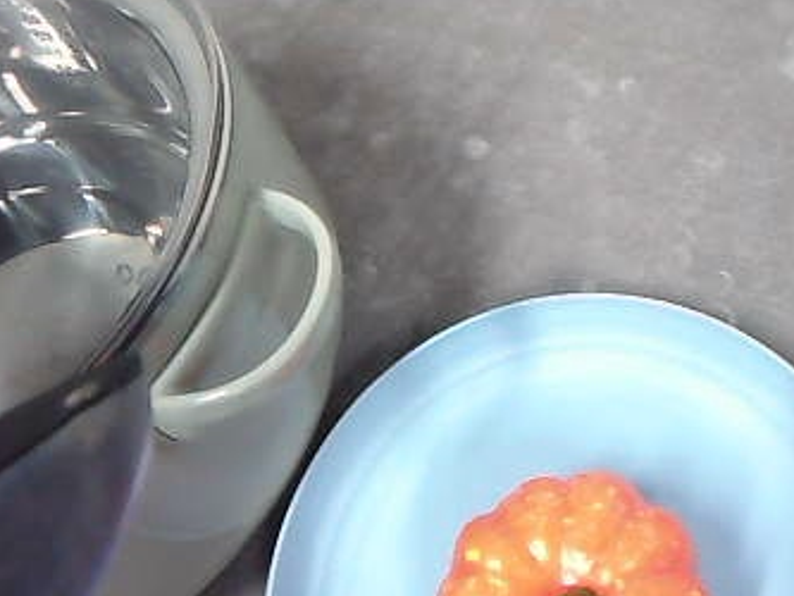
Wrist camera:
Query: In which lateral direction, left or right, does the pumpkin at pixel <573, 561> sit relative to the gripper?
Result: I'm going with right.
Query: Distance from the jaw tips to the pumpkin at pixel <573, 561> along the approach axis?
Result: Looks like 0.129 m.
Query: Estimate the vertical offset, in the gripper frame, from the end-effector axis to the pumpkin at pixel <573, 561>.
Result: Shift 0.140 m down.
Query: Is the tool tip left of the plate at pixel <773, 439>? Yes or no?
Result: yes
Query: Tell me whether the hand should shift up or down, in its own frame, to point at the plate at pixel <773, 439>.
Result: Move the gripper down.
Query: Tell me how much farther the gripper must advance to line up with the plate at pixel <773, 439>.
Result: That'd be 0.195 m.
